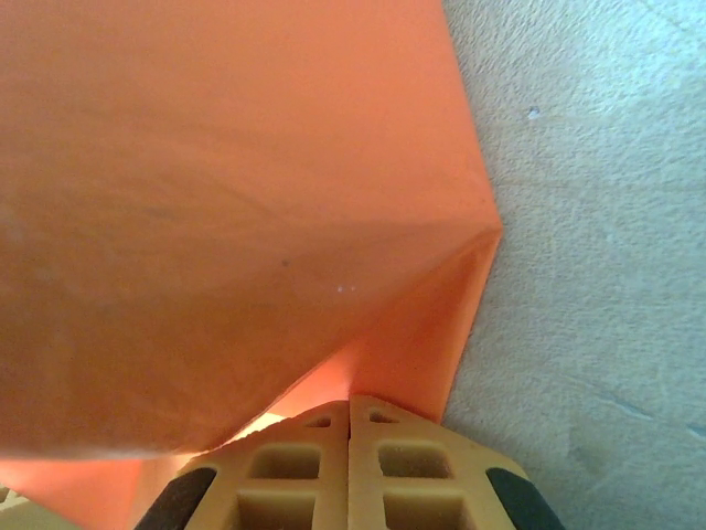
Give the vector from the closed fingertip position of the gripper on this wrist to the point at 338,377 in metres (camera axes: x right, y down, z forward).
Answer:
(-0.003, -0.009, 0.001)

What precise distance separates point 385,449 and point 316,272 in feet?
0.109

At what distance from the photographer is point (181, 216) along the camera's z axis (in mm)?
77

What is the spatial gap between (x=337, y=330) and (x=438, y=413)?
2.5 cm

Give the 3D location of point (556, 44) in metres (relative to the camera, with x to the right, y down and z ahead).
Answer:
(0.029, -0.031, 0.061)

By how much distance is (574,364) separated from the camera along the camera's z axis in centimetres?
6.4

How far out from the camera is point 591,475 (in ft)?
0.210

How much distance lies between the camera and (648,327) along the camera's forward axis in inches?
2.26

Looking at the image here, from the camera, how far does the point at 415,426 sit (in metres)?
0.078

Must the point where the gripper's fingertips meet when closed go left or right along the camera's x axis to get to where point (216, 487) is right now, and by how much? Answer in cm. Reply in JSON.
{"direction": "left", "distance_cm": 1.9}

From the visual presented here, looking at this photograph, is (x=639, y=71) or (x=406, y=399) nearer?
(x=639, y=71)

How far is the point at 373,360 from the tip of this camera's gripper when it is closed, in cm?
1.5

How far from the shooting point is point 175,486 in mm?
60

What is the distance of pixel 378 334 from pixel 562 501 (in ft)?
0.133

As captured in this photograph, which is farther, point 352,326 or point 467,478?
point 352,326

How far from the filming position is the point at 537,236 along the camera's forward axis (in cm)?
6.6

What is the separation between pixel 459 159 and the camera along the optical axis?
72 millimetres

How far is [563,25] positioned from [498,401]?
0.190ft

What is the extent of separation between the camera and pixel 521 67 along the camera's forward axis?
65 millimetres

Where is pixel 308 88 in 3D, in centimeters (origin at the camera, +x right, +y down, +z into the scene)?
(-0.8, -3.2, 7.9)

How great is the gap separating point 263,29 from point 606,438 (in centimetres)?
8.8

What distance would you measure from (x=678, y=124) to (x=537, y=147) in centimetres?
1.7

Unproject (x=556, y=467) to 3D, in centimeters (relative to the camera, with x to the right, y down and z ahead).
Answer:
(3.2, 3.2, 6.7)

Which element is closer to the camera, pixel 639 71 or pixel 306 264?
pixel 639 71
